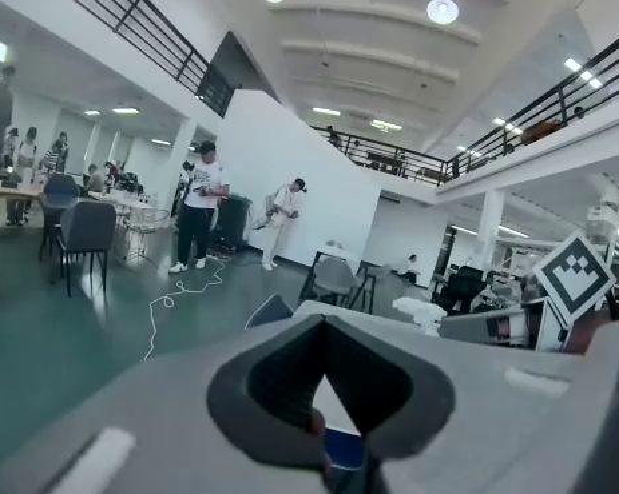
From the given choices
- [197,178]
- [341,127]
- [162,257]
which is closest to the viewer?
[197,178]

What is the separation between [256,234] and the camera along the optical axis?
4.101 meters

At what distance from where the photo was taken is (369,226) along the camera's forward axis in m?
3.675

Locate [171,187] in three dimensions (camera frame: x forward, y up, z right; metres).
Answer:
(3.476, 1.096, -2.740)

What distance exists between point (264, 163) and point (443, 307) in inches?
155.65

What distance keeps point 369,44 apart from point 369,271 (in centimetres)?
563.8

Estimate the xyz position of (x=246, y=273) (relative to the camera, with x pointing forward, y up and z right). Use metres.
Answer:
(2.935, -0.392, -0.917)

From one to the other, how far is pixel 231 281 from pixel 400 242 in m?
4.781

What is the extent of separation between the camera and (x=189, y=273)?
2303 millimetres

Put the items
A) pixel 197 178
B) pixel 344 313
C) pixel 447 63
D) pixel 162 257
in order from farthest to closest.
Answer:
pixel 447 63 → pixel 162 257 → pixel 197 178 → pixel 344 313

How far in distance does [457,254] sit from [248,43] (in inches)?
371.61

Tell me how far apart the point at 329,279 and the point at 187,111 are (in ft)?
12.929

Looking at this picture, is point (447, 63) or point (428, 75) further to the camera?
point (428, 75)

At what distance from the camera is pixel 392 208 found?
5470mm

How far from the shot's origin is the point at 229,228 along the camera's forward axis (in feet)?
11.316

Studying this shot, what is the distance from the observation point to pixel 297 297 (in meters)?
2.689

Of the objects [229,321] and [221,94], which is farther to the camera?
[221,94]

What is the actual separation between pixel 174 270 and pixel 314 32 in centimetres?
630.2

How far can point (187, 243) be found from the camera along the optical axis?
7.450ft

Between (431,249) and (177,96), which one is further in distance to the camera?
(431,249)

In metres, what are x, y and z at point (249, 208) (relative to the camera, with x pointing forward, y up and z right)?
(3.770, 0.715, -1.163)

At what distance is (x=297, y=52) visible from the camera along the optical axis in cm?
436.7

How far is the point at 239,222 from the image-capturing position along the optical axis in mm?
3546
